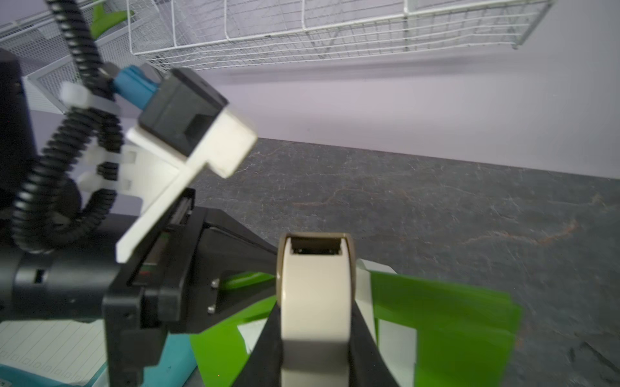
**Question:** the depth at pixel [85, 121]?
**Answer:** 0.095 meters

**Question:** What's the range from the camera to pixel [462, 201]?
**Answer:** 0.411 meters

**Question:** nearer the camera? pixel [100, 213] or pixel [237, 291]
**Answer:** Pixel [100, 213]

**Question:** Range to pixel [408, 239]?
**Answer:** 0.391 meters

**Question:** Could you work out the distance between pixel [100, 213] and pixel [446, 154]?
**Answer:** 0.534 meters

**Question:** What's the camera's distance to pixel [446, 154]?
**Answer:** 0.462 meters

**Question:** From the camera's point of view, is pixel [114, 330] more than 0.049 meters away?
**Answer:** Yes

